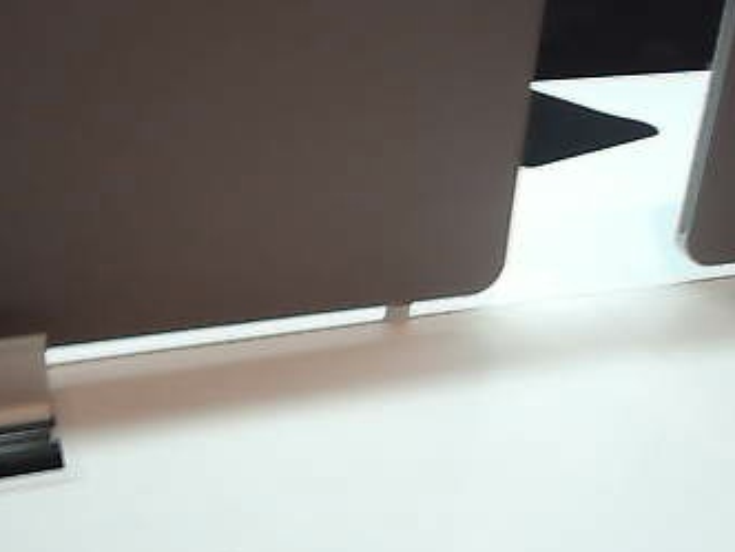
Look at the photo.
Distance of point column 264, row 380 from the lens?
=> That's 0.825 meters.
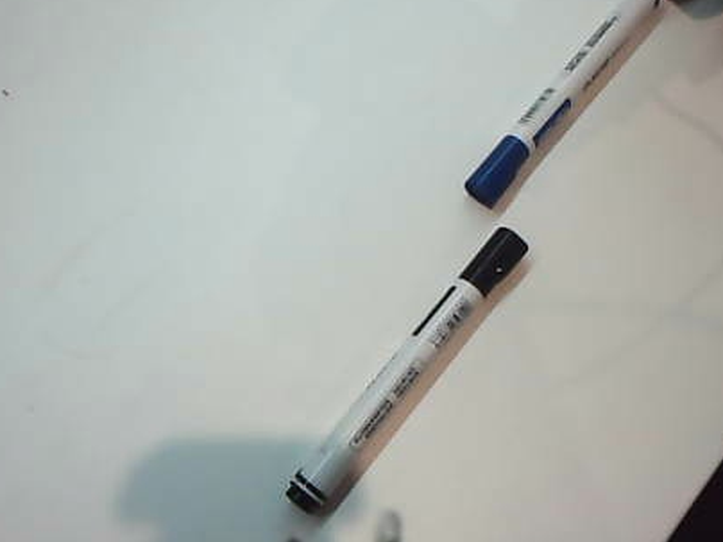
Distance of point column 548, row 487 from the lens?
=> That's 0.328 meters.
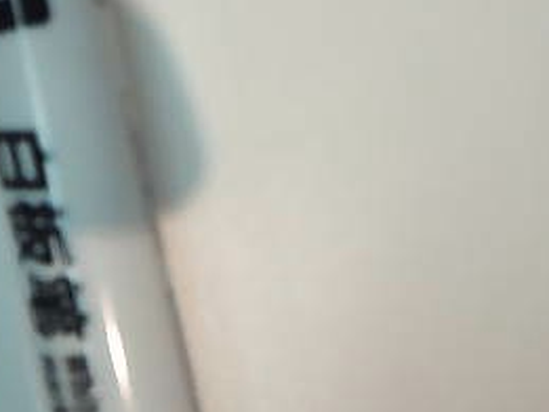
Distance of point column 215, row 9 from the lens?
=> That's 0.109 meters.
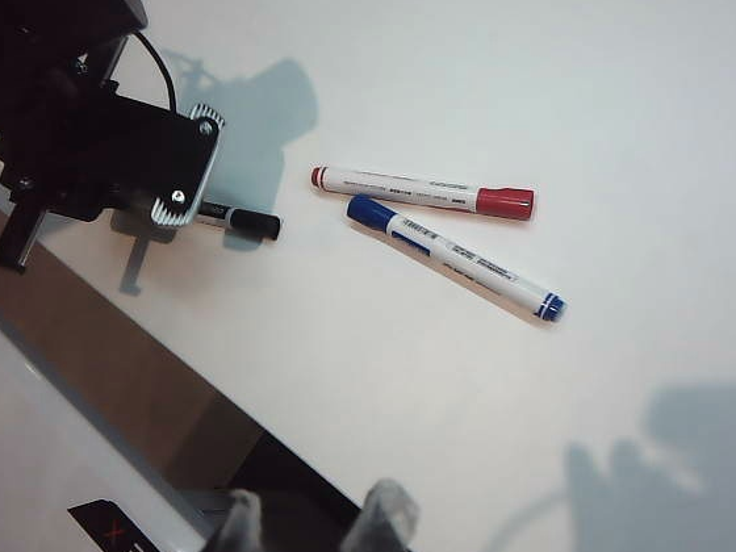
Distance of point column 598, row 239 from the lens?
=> That's 0.338 meters.
